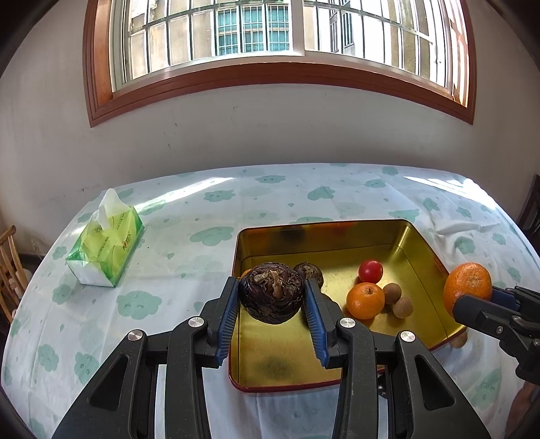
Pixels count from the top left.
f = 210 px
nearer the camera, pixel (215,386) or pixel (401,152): pixel (215,386)
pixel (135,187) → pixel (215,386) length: 528 millimetres
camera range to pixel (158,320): 196 millimetres
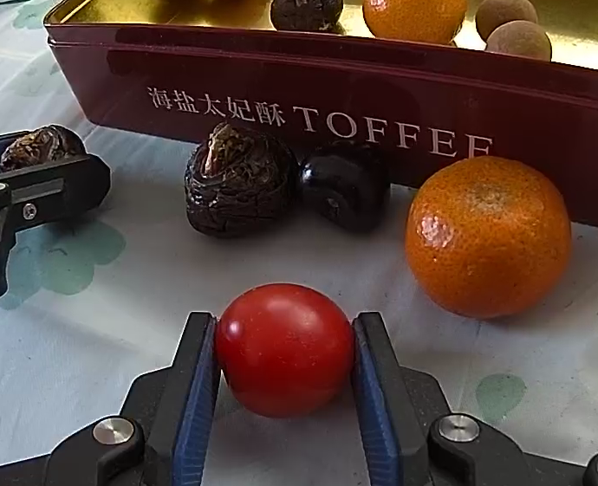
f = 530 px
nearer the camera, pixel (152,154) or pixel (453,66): pixel (453,66)
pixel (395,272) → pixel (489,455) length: 73 millimetres
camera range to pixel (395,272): 143 millimetres
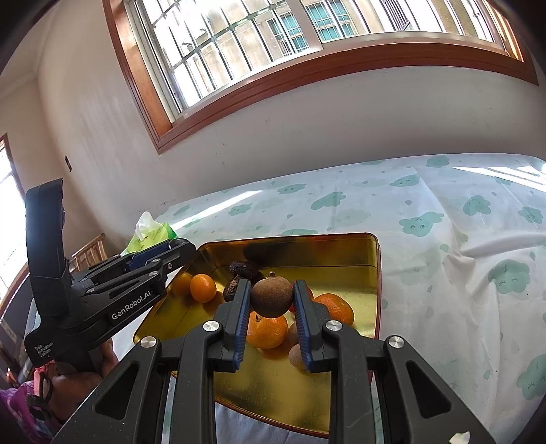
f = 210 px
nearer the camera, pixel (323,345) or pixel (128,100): pixel (323,345)
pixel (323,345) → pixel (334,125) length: 572 millimetres
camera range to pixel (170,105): 781 millimetres
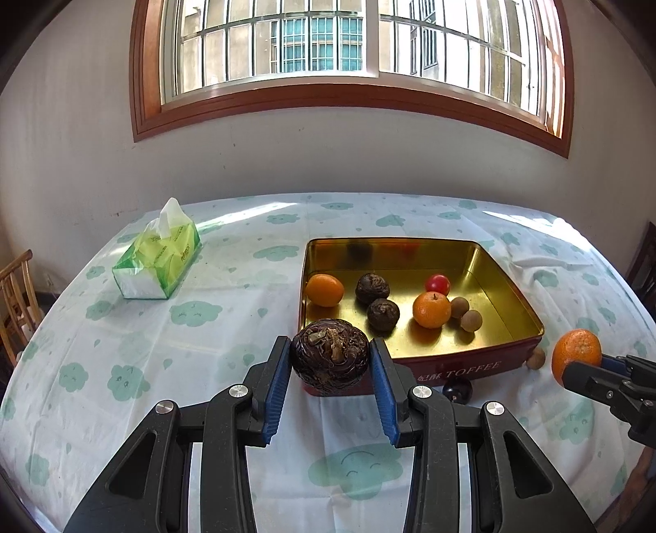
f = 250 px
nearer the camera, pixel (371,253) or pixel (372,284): pixel (372,284)
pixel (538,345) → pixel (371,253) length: 245 millimetres
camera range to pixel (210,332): 246 millimetres
